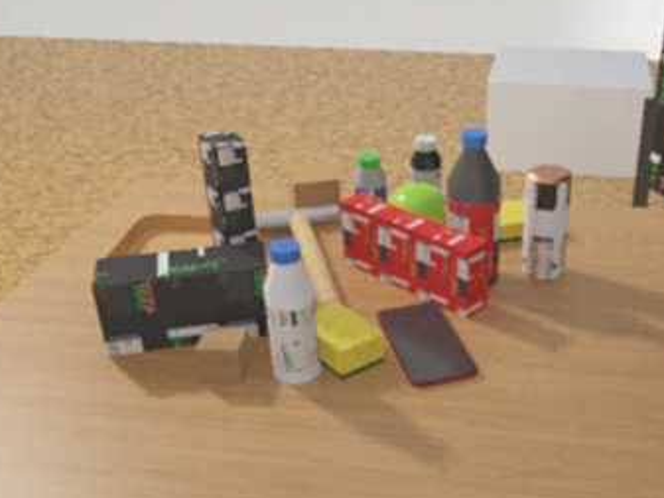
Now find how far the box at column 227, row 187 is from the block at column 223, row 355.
19.3 cm
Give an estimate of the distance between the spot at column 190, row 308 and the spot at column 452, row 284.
28.5 cm
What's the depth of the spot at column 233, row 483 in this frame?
78.2 cm
